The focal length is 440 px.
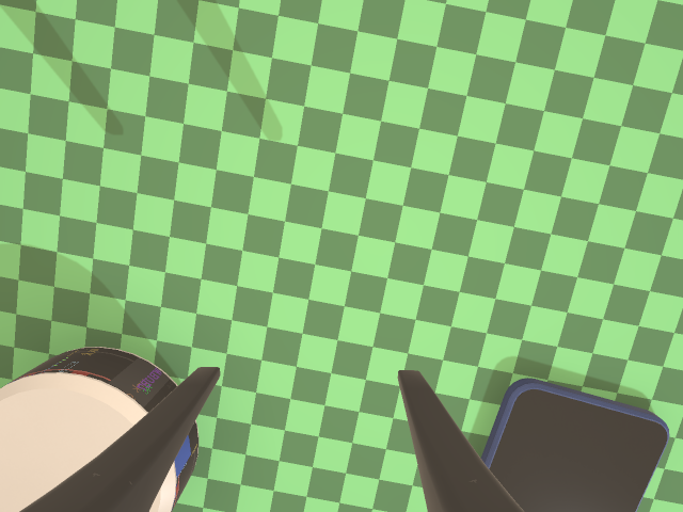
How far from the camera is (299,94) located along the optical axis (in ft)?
0.577

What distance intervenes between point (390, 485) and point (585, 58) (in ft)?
0.659

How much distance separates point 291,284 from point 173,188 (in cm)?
6.4

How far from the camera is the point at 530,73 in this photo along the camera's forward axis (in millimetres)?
173

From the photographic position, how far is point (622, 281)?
186 mm

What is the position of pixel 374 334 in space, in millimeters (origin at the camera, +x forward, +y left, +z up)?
(192, -14, -34)

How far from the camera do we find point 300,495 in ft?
0.677

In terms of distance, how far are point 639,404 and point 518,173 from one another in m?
0.118

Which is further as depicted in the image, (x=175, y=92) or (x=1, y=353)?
(x=1, y=353)

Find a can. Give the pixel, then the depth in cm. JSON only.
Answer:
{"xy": [80, 421], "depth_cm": 16.4}

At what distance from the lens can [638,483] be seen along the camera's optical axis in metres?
0.193

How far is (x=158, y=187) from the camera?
18.3cm

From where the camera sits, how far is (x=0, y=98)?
0.179 meters

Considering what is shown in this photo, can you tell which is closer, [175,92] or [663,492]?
[175,92]

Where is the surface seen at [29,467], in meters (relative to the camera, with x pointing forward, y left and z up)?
(0.168, 0.119, -0.081)

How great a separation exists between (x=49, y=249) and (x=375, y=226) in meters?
0.140

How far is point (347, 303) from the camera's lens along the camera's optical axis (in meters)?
0.190

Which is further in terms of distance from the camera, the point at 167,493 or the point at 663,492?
the point at 663,492
